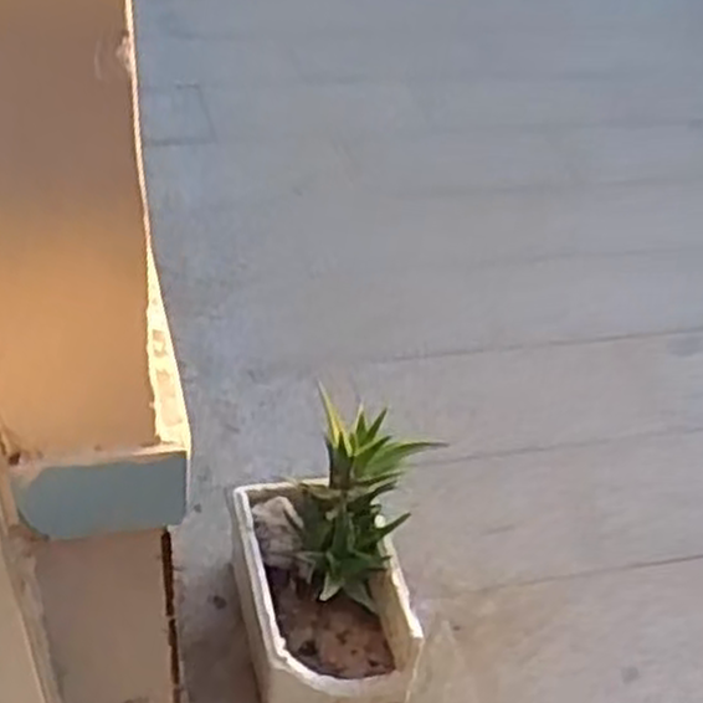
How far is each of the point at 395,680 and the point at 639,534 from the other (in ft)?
2.08

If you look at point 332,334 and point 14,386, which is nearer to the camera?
point 14,386

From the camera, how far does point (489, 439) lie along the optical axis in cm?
192.4

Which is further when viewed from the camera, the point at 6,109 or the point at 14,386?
the point at 14,386

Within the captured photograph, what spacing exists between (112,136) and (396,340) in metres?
1.76

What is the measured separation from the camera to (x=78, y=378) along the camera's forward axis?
573 mm

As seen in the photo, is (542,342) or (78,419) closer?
(78,419)

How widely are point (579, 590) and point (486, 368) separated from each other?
62.4 centimetres

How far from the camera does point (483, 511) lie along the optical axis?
1.77 meters

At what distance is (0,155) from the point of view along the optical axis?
476mm

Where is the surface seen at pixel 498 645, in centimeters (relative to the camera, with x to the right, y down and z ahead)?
(23.9, 47.3, 154.5)

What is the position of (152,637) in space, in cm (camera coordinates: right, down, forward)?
(-15.5, 22.1, 73.9)

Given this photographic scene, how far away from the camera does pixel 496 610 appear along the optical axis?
1.60m

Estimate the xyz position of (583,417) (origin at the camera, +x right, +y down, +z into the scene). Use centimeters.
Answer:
(47.1, 13.9, 202.5)

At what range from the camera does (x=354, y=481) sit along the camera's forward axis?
148.9 centimetres

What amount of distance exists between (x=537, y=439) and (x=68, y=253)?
5.056 ft

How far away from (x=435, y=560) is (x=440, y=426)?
1.178 ft

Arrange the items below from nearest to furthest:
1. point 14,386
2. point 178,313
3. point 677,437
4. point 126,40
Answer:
point 126,40 → point 14,386 → point 677,437 → point 178,313

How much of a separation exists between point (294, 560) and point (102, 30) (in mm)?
1108

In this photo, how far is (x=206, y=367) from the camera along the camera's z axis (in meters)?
2.12

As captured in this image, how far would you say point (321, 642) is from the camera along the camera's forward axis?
1442 mm

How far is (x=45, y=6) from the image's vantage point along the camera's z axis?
44.0 centimetres

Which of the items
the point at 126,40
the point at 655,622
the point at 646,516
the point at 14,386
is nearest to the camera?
the point at 126,40
